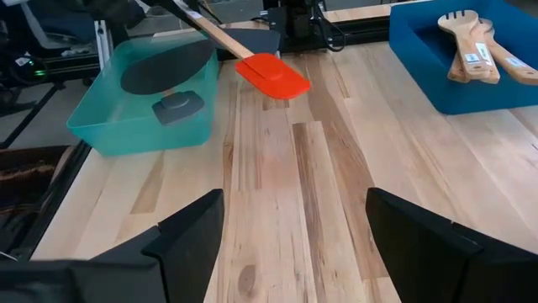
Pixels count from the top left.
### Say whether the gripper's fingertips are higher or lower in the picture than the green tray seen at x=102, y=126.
In the picture, the gripper's fingertips appear lower than the green tray seen at x=102, y=126.

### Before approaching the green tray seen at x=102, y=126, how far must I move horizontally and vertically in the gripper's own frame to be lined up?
The sideways and vertical offset from the gripper's axis to the green tray seen at x=102, y=126 is 24.1 centimeters left and 4.1 centimeters down.

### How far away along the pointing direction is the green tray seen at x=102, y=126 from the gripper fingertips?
25.1 centimeters in the pointing direction.

